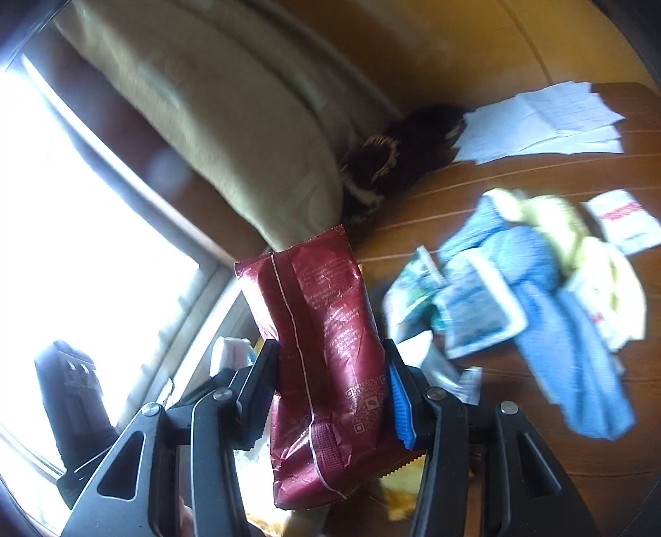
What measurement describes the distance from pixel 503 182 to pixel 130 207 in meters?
0.62

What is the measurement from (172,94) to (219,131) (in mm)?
101

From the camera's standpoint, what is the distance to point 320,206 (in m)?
0.38

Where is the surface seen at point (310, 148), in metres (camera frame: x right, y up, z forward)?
(-0.032, 0.209, 0.373)

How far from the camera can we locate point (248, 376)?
0.09 metres

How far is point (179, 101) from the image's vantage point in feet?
0.78

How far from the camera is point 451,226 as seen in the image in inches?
11.01

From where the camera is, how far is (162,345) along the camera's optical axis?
40.0cm

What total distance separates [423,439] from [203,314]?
465 millimetres

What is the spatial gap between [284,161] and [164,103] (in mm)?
210

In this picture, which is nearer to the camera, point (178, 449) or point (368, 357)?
point (178, 449)

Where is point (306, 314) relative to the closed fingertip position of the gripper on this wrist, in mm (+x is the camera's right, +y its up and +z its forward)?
(-14, 17, 3)

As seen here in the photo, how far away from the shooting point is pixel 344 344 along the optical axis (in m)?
0.11

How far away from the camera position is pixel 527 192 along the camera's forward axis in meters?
0.21

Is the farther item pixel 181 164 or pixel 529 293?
pixel 181 164

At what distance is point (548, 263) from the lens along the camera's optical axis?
0.13 meters

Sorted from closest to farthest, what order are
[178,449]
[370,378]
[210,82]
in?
[178,449], [370,378], [210,82]

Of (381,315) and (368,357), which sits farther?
(381,315)

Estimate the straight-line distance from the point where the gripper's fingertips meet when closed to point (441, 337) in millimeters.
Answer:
122

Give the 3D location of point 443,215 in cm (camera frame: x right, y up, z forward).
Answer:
(14.8, 8.2, 30.1)

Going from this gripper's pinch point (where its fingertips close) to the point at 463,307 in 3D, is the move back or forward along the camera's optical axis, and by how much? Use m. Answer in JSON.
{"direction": "forward", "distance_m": 0.035}

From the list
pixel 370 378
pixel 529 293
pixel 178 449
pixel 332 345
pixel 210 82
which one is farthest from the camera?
pixel 210 82

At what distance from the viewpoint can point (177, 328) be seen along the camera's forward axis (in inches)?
16.52

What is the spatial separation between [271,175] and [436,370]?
31.2 cm

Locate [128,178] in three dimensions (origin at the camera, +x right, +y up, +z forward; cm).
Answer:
(-35.8, 17.7, 31.9)

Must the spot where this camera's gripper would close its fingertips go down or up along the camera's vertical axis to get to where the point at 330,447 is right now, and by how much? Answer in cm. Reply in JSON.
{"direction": "down", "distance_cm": 2.9}

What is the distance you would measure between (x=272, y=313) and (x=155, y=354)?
421 millimetres
